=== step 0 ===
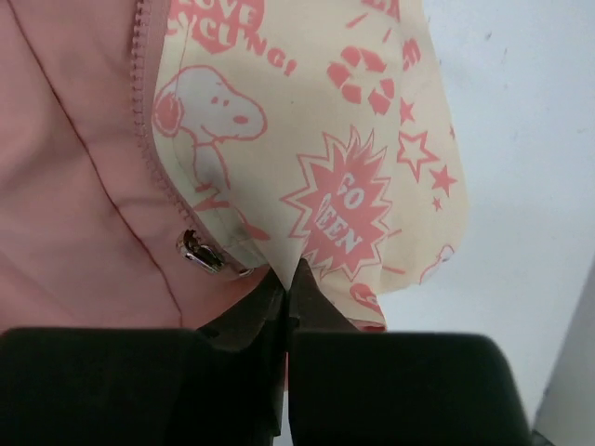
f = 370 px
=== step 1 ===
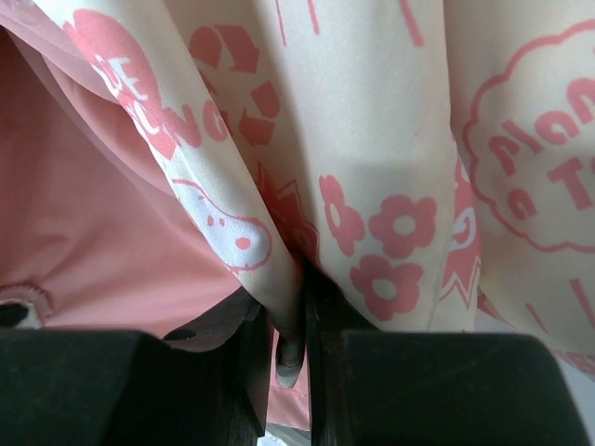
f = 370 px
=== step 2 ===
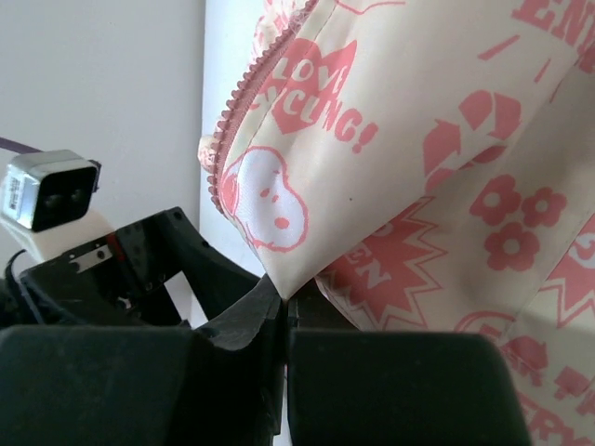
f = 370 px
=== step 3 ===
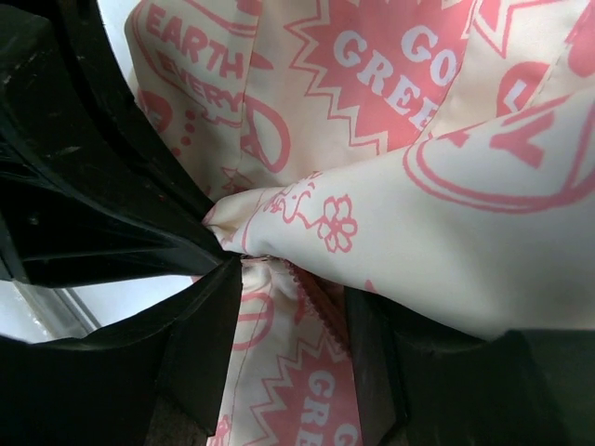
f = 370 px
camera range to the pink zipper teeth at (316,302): 5.9 inches
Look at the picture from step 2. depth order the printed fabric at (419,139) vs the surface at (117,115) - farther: The surface at (117,115)
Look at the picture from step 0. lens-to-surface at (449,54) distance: 8.4 inches
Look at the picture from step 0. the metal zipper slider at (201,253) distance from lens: 6.0 inches
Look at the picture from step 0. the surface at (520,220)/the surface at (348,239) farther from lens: The surface at (520,220)
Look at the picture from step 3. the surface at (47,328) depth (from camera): 10.8 inches
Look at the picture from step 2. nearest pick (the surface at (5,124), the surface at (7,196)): The surface at (7,196)
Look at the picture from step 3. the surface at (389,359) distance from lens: 2.7 inches
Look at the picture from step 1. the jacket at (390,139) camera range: 3.4 inches
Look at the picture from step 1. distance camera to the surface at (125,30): 3.2 inches
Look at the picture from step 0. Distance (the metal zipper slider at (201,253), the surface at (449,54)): 7.1 inches
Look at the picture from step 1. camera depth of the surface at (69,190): 7.9 inches
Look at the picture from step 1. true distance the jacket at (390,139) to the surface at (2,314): 9.4 inches
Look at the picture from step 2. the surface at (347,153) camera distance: 4.6 inches
